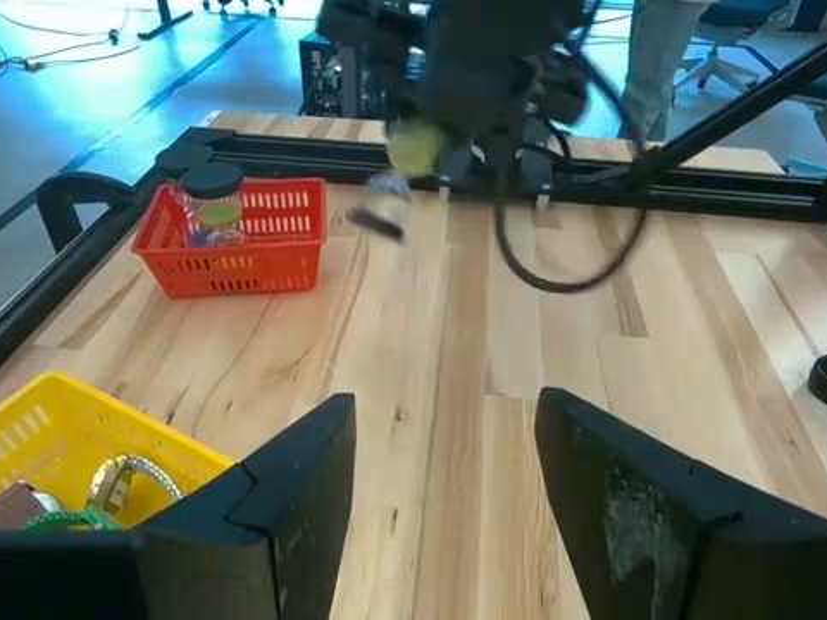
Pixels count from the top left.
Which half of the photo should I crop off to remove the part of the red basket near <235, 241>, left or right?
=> left
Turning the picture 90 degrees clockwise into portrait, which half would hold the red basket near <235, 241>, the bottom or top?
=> top
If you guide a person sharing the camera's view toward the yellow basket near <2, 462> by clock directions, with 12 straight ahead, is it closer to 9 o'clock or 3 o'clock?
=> 9 o'clock
